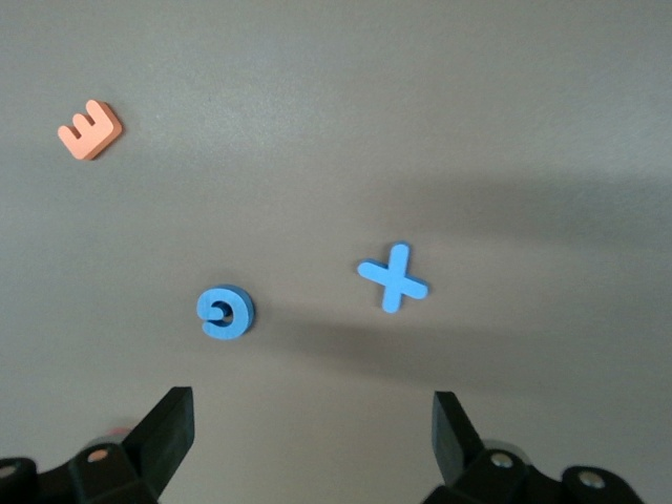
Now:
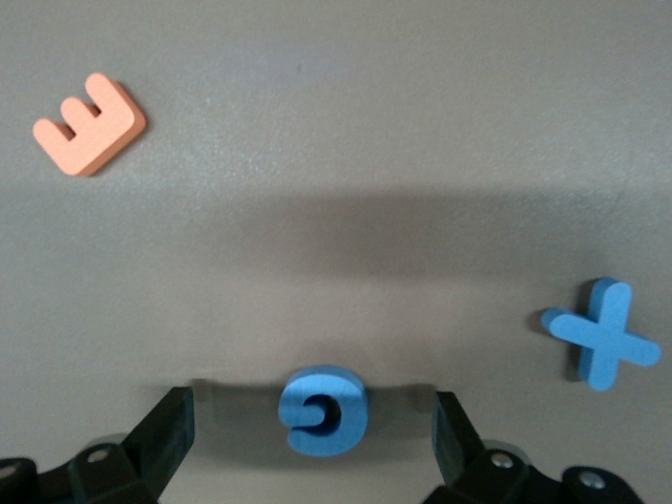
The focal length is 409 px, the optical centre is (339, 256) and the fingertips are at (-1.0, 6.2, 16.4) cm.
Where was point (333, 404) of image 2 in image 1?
[228, 307]
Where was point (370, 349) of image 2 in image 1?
[254, 276]
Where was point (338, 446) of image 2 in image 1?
[232, 333]
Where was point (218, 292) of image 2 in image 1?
[165, 234]
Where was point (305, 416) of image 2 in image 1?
[212, 313]
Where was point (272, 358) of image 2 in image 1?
[196, 278]
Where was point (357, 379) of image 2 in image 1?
[246, 295]
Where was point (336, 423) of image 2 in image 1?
[230, 319]
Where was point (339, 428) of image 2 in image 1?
[232, 323]
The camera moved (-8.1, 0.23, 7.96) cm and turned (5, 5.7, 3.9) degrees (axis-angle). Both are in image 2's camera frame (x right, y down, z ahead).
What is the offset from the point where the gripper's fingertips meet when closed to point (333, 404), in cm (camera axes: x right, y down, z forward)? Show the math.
Match in image 1: (228, 307)
Lens distortion: small
With the camera's turn undone = (228, 307) rotated by (-5, -5.7, -3.9) degrees = (186, 355)
Shift in x = 186 - 333 = -147 px
Pixels from centre = 186 - 339 = -153 px
Depth = (focal length * move right - pixels from centre * move ahead) / shift = (409 * (-8.1) - (-153) * 7.96) / (-147) = (-3312.9 - (-1217.88)) / (-147) = -2095.02 / (-147) = 14.3 cm
Right of the camera = (x - centre x) * depth / focal length = (333 - 339) * 14.3 / 409 = -0.2 cm
Down from the camera = (y - centre y) * depth / focal length = (404 - 256) * 14.3 / 409 = 5.2 cm
From the fingertips = (right, down, depth) - fingertips = (-0.2, 5.2, 14.3) - (-1.0, 6.2, 16.4) = (0.8, -1.0, -2.1) cm
Between the fingers? maybe
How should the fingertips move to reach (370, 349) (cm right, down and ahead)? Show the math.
Match in image 1: (254, 276)
Lens distortion: small
With the camera's turn undone = (254, 276) rotated by (-5, -5.7, -3.9) degrees = (212, 320)
Shift in x = 212 - 370 = -158 px
Pixels from centre = 212 - 339 = -127 px
Depth = (focal length * move right - pixels from centre * move ahead) / shift = (409 * (-8.1) - (-127) * 7.96) / (-158) = (-3312.9 - (-1010.92)) / (-158) = -2301.98 / (-158) = 14.6 cm
Right of the camera = (x - centre x) * depth / focal length = (370 - 339) * 14.6 / 409 = 1.1 cm
Down from the camera = (y - centre y) * depth / focal length = (349 - 256) * 14.6 / 409 = 3.3 cm
From the fingertips = (right, down, depth) - fingertips = (1.1, 3.3, 14.6) - (-1.0, 6.2, 16.4) = (2.1, -2.9, -1.8) cm
Between the fingers? no
